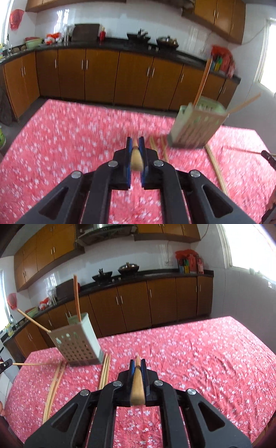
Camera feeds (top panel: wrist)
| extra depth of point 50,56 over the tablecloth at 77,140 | 78cm |
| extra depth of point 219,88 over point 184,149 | 118cm |
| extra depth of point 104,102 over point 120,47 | 36cm |
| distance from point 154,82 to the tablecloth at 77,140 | 127cm |
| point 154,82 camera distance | 141cm |
